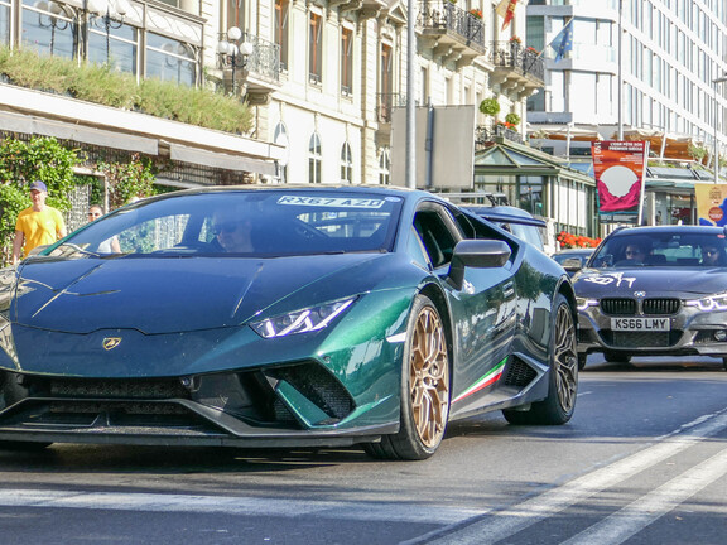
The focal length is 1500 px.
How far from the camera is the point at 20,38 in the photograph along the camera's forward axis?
25123 mm

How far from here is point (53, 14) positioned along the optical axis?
2645 cm

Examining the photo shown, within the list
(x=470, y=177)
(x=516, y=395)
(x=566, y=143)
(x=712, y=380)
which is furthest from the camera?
(x=566, y=143)

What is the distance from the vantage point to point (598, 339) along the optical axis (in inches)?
552

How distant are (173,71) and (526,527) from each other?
87.2 feet

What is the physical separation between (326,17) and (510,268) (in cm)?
3254

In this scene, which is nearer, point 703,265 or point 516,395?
point 516,395

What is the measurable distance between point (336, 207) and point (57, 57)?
738 inches

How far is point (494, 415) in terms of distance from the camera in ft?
31.1

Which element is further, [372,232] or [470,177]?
[470,177]

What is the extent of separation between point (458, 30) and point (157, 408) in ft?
148

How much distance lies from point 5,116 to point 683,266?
10579mm

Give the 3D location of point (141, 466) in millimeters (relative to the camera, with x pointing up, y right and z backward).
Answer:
(-839, -959, -6485)

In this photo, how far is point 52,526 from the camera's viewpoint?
4.95 metres

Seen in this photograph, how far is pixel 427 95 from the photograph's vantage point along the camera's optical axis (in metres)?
48.6

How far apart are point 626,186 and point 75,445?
3660 centimetres

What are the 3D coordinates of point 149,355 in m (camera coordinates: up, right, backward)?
(-0.32, -0.84, -5.89)

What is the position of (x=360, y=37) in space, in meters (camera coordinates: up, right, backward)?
(6.70, -0.09, -42.63)

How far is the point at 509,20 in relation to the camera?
53006mm

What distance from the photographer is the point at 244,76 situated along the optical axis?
33358 mm

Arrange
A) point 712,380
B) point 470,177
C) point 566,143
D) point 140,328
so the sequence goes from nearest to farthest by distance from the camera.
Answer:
point 140,328
point 712,380
point 470,177
point 566,143

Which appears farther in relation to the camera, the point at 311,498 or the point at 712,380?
the point at 712,380

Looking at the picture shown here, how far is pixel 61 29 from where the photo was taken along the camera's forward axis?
26.7 m
